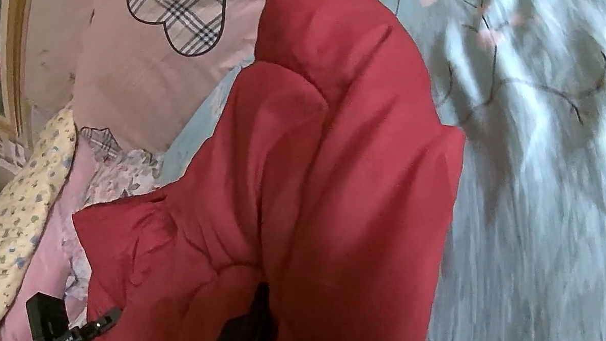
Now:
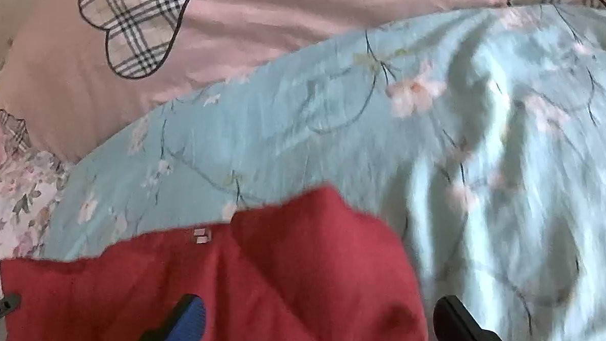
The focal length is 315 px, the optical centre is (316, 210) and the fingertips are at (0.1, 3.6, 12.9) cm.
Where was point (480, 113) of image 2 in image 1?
out of view
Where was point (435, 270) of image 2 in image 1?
[481, 97]
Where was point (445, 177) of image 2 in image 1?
[473, 31]
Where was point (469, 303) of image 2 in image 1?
[517, 111]
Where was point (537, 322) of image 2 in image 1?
[585, 113]
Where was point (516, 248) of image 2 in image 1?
[547, 60]
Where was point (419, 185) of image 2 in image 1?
[454, 44]
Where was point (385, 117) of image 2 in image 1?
[416, 9]
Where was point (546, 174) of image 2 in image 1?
[557, 2]
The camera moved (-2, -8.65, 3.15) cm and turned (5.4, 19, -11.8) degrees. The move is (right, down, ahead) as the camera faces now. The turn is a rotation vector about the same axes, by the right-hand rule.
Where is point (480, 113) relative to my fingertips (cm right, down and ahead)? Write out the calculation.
Match in image 1: out of view, so can't triangulate
Depth ~ 25.1 cm
Right of the camera ~ 15.0 cm
Down from the camera ~ -8.9 cm
From the fingertips = (right, down, depth) - fingertips = (15.0, -8.9, 25.1) - (0.1, 3.6, 12.9) = (14.9, -12.5, 12.2) cm
Is that point where the fingertips would close? no
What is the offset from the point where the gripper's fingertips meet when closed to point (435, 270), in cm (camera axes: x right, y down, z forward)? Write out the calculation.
Match in image 1: (481, 97)
Lens distortion: too large to triangulate
Depth ~ 20.8 cm
Right of the camera ~ 8.4 cm
Down from the camera ~ 4.2 cm
From the fingertips = (right, down, depth) - fingertips = (8.4, 4.2, 20.8) - (0.1, 3.6, 12.9) = (8.3, 0.6, 7.9) cm
Is that point where the fingertips would close? no
